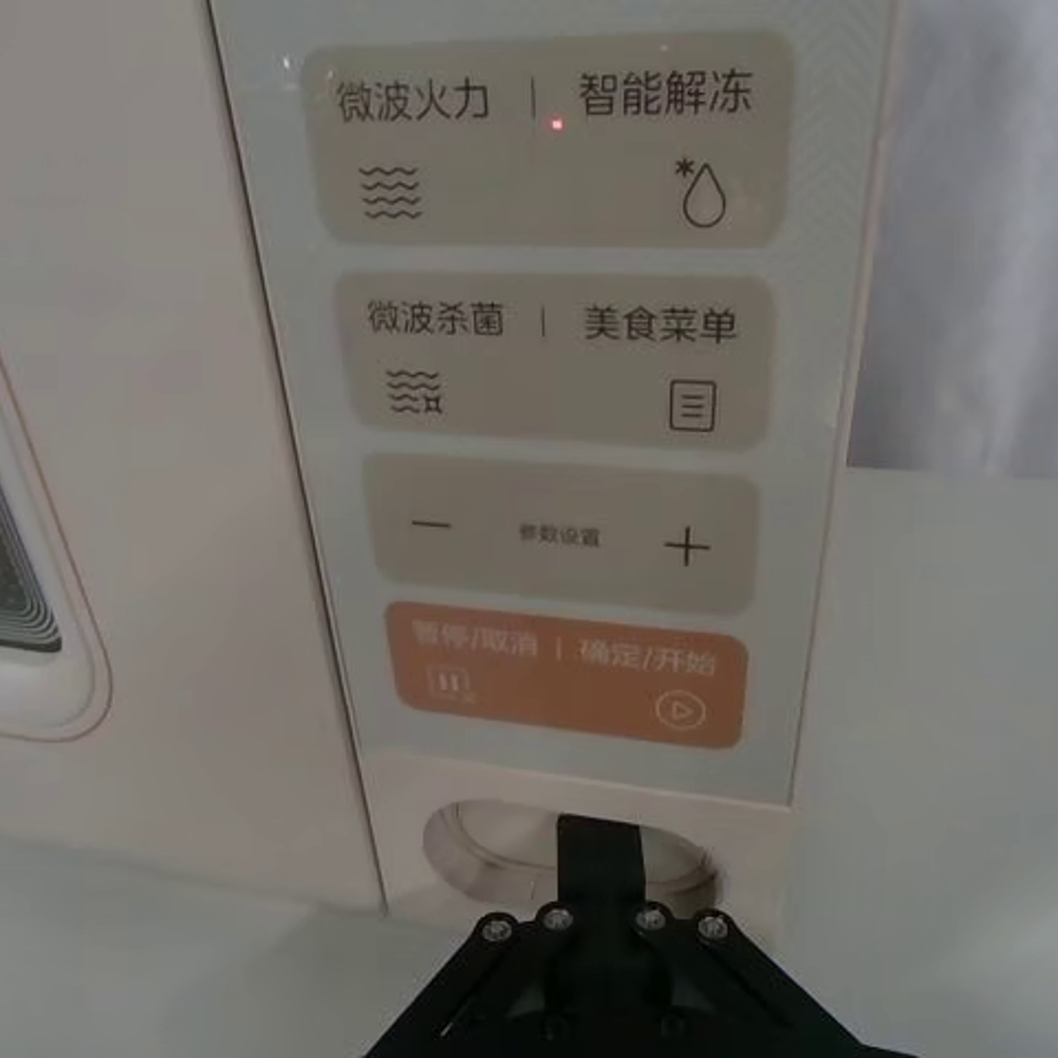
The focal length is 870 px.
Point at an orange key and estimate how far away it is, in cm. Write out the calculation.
Pixel: (567, 677)
Endpoints: (391, 658), (744, 694)
Apparent size = √((744 - 391)² + (694 - 658)²) = 355 px
Physical size ≈ 5.8 cm
Distance = focal length × physical size / apparent size = 870 × 5.8 / 355 = 14.2 cm
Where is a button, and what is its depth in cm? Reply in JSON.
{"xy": [479, 843], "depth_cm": 16.7}
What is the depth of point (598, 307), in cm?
10.9
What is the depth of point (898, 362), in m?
0.454
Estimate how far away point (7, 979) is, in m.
0.191
